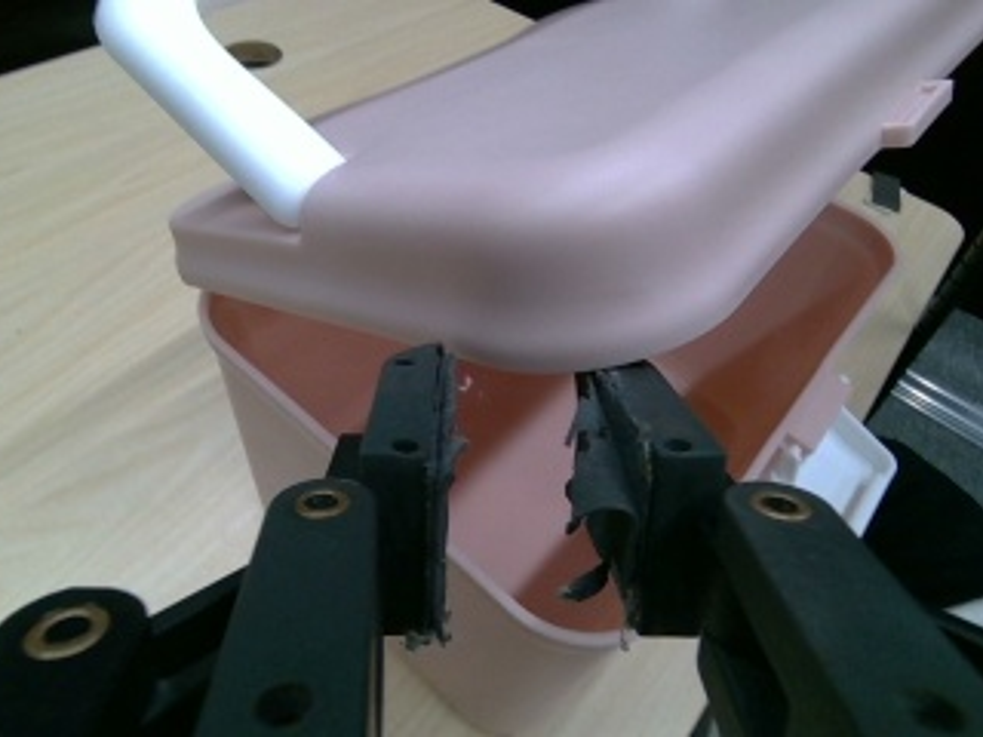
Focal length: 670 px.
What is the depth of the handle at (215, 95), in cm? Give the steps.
Actual span ≈ 1.6 cm
Edge pixels: (185, 126), (242, 69)
Span in pixels = √((242 − 185)² + (126 − 69)²) = 81 px
Distance = focal length × actual span ÷ span in pixels = 670 × 1.6 ÷ 81 = 13.2 cm
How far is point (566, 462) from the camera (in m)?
0.32
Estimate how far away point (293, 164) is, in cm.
12.4
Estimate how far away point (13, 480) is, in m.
0.29
